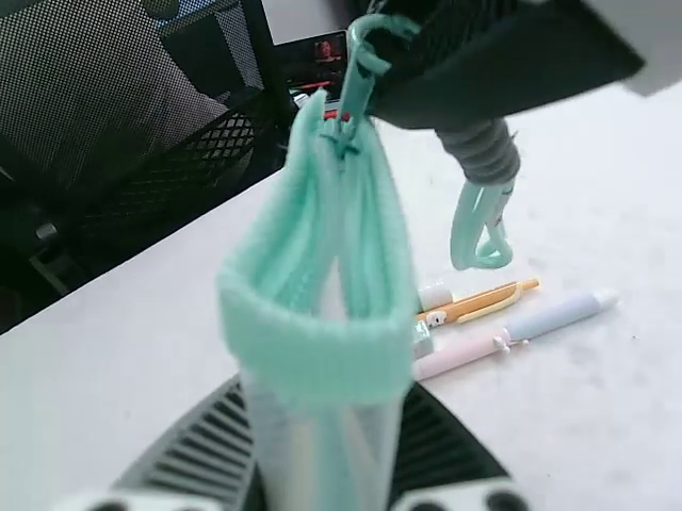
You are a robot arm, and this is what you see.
Next: the surface at (x=15, y=22) or the orange pen at (x=480, y=301), which is closer to the camera? Use a full sentence. -> The nearer to the camera, of the surface at (x=15, y=22) and the orange pen at (x=480, y=301), is the orange pen at (x=480, y=301).
What is the depth separation between the surface at (x=276, y=474) and the surface at (x=33, y=132), the farther of the two? Use centimeters. Use a full sentence. -> The depth gap between the surface at (x=276, y=474) and the farther surface at (x=33, y=132) is 47.8 centimeters.
Which is at less depth: the surface at (x=452, y=205) or the surface at (x=206, y=381)? Use a full sentence. -> When the surface at (x=452, y=205) and the surface at (x=206, y=381) are compared by distance to the camera, the closer is the surface at (x=206, y=381).
Estimate how far from the lens the surface at (x=582, y=60) is. Use centimeters. Use a full sentence. -> The depth of the surface at (x=582, y=60) is 8.3 centimeters.
What's the spatial distance between the surface at (x=206, y=381) and the orange pen at (x=480, y=301)? Use centimeters. Use a full sentence. -> The real-world distance between the surface at (x=206, y=381) and the orange pen at (x=480, y=301) is approximately 20.0 centimeters.
Quick one: depth of the surface at (x=260, y=184)? Use centimeters. Use a full sentence. -> The surface at (x=260, y=184) has a depth from the camera of 53.3 centimeters.
